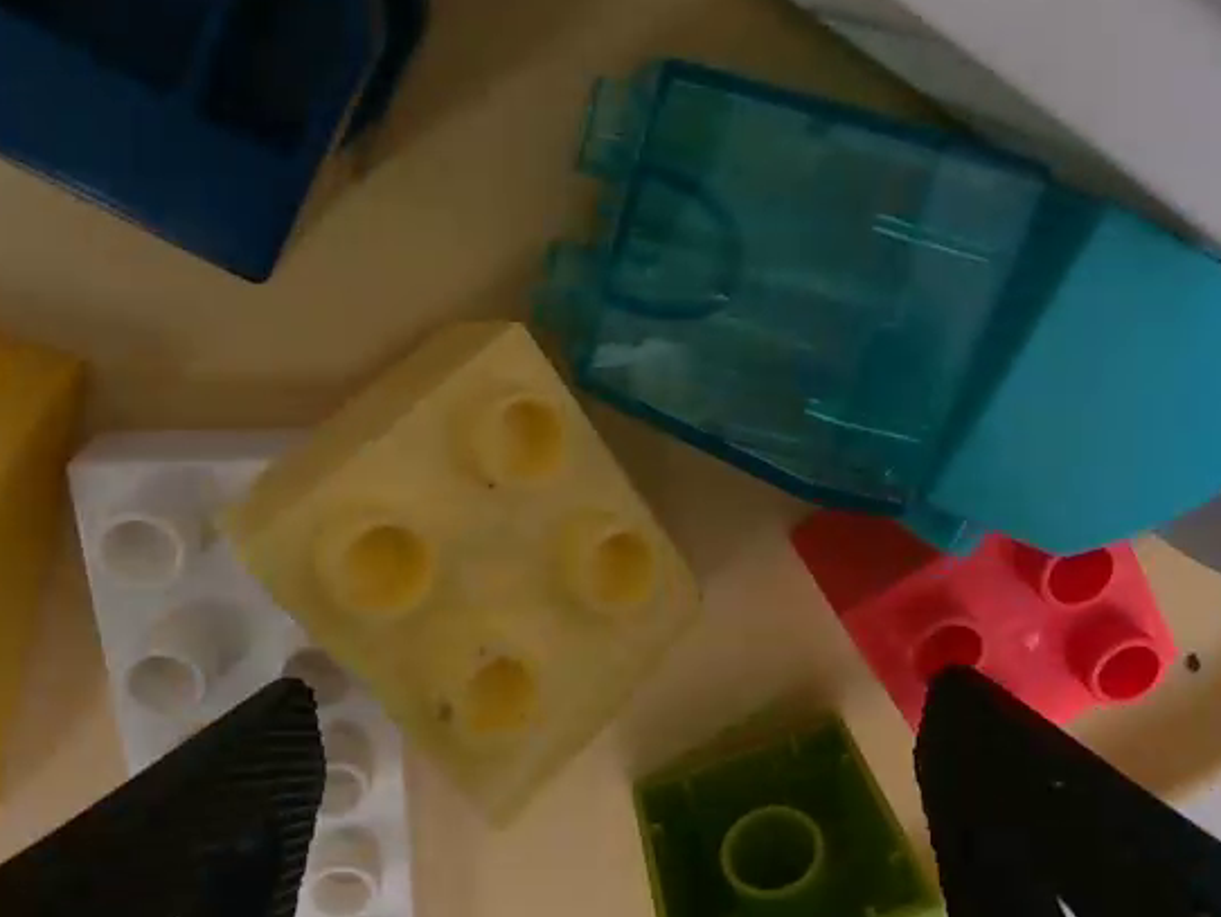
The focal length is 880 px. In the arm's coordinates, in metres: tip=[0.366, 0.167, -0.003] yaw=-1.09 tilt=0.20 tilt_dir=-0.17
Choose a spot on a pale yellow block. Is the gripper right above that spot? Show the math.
Pale yellow block: at (467, 571)
Spot straight below the gripper: (620, 721)
Offset right in the picture ≈ -0.016 m
Offset up in the picture ≈ 0.020 m
Picture right, in the arm's axes = (cos(yaw), sin(yaw)) = (cos(-1.09), sin(-1.09)) = (0.462, -0.887)
Picture up, in the arm's axes = (-sin(yaw), cos(yaw)) = (0.887, 0.462)
Move = offset right × picture right + offset up × picture up = -0.016 × (0.462, -0.887) + 0.020 × (0.887, 0.462) = (0.010, 0.023) m
New position = tip + move = (0.366, 0.167) + (0.010, 0.023) = (0.376, 0.190) m
Length of the move = √(0.010² + 0.023²) = 0.025 m
Lined up (within 0.02 m)? 0.025 ≥ 0.02, so no
